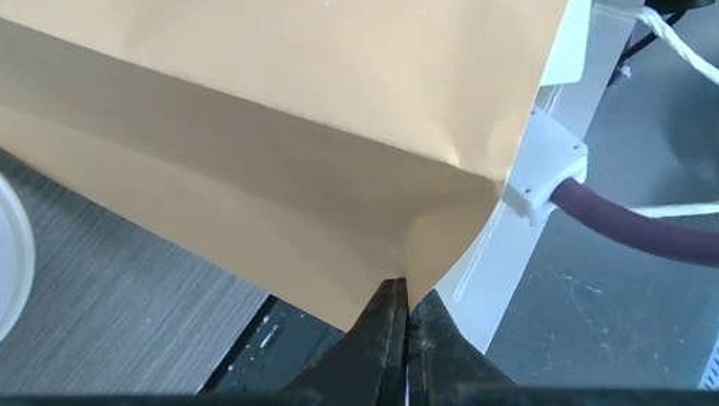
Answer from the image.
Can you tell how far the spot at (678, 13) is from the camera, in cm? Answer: approximately 41.1 centimetres
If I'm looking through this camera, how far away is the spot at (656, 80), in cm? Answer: approximately 57.8 centimetres
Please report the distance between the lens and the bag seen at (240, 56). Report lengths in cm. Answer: approximately 11.9 centimetres
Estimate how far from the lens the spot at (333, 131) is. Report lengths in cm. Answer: approximately 11.2 centimetres
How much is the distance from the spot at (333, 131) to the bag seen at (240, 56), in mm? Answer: approximately 24 millimetres
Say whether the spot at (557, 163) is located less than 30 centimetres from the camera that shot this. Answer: yes
